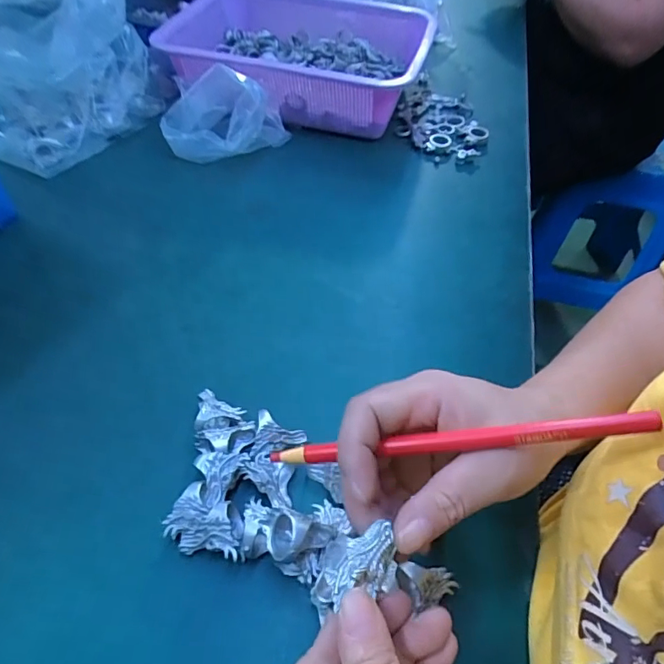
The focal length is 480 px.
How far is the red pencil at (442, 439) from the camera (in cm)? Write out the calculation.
Edge pixels: (270, 459), (661, 422)
Real span parallel to the image plane ~ 17.4 cm
Span in pixels = sqrt((661 - 270)**2 + (459 - 422)**2) = 393 px
Depth = focal length * real span / span in pixels = 480 * 17.4 / 393 = 21.3 cm
